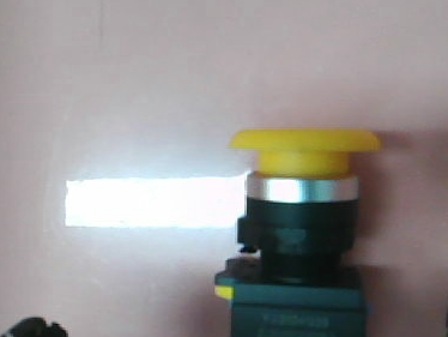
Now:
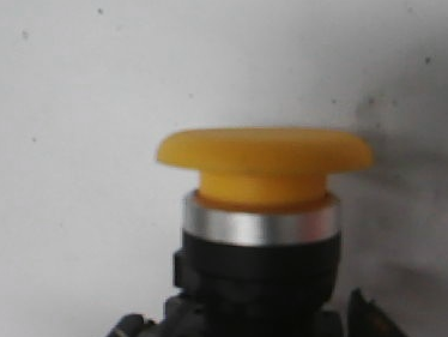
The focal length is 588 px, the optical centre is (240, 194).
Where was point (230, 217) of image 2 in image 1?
moved
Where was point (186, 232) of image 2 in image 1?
moved
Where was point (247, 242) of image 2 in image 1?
moved
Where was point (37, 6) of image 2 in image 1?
out of view
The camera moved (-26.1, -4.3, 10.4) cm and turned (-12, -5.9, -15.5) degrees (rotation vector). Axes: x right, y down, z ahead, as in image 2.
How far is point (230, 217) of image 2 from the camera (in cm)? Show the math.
Match in image 1: it moved, so can't triangulate
Depth ≈ 9.0 cm
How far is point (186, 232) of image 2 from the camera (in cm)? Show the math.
Match in image 1: it moved, so can't triangulate
Depth ≈ 9.7 cm
